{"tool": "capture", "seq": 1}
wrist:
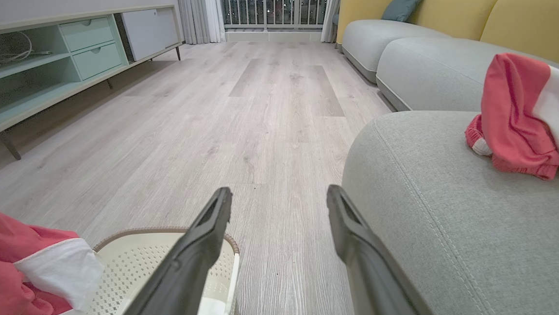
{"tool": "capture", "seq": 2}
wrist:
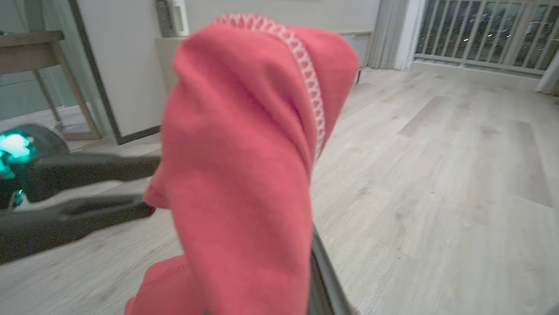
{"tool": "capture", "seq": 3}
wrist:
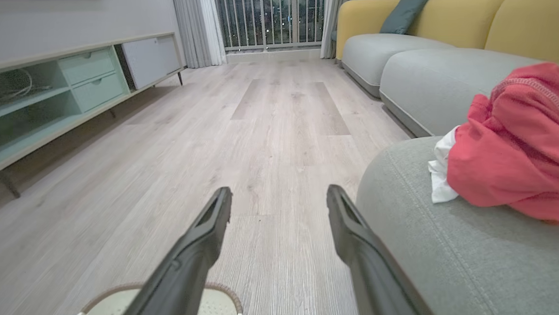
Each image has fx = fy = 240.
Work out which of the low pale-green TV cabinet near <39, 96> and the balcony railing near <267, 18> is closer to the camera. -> the low pale-green TV cabinet
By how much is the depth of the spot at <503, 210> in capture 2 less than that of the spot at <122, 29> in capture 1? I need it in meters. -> 0.73 metres
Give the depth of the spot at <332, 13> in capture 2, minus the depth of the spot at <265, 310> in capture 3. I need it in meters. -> 1.96 metres
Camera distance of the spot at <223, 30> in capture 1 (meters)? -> 3.79 metres
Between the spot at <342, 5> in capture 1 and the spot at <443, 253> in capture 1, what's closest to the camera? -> the spot at <443, 253> in capture 1
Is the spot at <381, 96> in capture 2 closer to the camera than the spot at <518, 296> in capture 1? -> no
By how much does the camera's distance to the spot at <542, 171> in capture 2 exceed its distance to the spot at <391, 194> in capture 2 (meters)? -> 0.19 metres
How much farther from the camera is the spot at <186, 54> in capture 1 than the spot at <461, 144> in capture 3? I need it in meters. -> 2.74 metres
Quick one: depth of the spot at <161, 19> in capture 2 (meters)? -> 1.31 metres
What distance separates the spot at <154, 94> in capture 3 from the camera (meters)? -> 2.52 metres
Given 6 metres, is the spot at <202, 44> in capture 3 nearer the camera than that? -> yes
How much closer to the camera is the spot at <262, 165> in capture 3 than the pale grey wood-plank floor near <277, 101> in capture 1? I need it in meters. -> 0.49 metres
